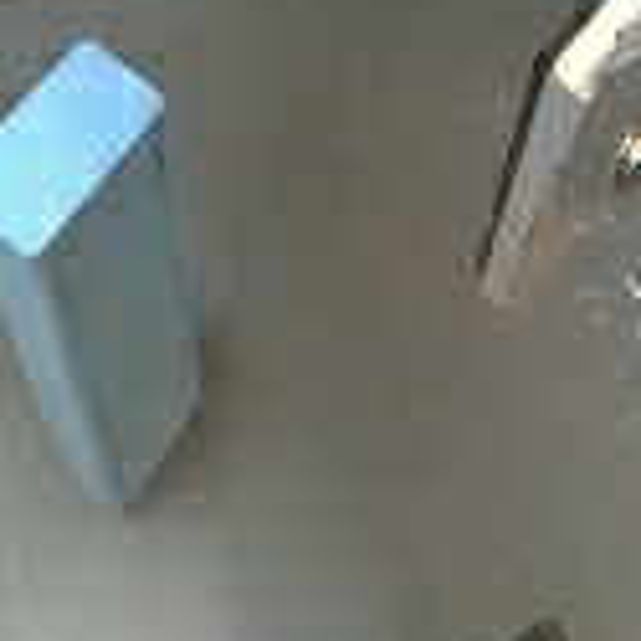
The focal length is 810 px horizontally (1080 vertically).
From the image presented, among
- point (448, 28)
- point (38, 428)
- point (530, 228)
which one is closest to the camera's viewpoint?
point (530, 228)

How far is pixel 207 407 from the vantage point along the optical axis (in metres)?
0.25

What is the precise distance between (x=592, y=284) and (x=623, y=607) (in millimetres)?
81

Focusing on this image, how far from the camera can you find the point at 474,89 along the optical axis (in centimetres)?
31.0

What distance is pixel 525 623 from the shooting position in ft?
0.75

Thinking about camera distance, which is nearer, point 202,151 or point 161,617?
point 161,617

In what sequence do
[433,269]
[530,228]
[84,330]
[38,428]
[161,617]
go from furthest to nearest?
[433,269]
[38,428]
[161,617]
[84,330]
[530,228]

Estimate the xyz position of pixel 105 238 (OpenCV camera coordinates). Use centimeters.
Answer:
(-4.6, -1.3, 17.0)

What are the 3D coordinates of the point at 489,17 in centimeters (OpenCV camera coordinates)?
(7.0, -9.3, 32.7)

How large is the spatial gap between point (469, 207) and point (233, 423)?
10.3 cm

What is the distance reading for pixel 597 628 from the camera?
9.05 inches

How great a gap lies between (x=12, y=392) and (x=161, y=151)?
0.11 metres

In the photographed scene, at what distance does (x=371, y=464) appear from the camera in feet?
0.81

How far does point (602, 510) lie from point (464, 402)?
45 mm

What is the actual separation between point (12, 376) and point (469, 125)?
0.18 m

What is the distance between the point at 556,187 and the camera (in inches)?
4.48

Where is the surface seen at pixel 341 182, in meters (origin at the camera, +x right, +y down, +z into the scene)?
(0.007, -0.038, 0.290)

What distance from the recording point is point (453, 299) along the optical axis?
271 mm

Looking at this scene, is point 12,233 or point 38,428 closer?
point 12,233

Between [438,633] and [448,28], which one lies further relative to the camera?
[448,28]

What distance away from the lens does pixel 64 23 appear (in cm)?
31.9

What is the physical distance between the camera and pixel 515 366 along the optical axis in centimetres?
26.2
